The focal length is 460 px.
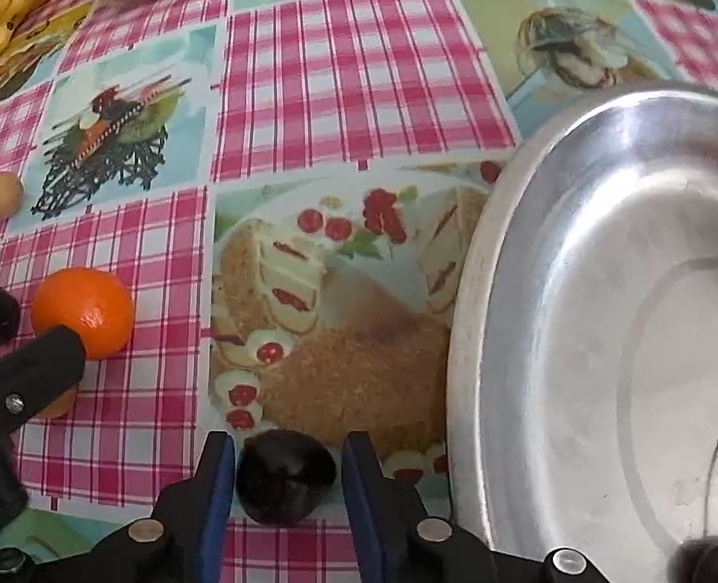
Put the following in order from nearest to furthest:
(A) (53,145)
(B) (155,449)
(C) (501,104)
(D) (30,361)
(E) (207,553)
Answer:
(E) (207,553), (D) (30,361), (B) (155,449), (C) (501,104), (A) (53,145)

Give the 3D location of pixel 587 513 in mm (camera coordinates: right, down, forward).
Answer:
(71, 63, 112)

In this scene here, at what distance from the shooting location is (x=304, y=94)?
0.604 feet

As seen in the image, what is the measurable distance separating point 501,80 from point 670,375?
13.3cm

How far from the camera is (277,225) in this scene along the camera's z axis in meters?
0.16

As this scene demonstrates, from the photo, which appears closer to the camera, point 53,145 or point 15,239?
point 15,239

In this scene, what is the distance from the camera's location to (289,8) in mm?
211

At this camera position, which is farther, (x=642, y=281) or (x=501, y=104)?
(x=501, y=104)

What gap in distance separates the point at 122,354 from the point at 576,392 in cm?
15.4

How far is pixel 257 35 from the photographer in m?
0.20

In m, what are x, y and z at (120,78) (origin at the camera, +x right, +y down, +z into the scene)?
(-0.126, -0.123, 0.208)

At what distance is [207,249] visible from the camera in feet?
0.52

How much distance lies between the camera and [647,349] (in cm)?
12.9

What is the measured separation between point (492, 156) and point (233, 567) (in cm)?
16.6

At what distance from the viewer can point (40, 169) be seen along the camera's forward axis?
19.3 cm

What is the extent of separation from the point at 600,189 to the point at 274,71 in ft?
0.48

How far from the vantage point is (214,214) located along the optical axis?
6.46 inches

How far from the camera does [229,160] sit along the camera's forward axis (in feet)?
0.57

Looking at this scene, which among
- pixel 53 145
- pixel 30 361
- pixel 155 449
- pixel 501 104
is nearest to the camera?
pixel 30 361

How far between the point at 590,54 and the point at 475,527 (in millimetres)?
210

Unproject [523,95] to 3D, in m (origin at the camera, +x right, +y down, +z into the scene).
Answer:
(0.072, -0.083, 0.173)

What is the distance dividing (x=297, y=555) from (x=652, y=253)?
15.5 centimetres

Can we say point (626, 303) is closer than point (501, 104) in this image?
Yes
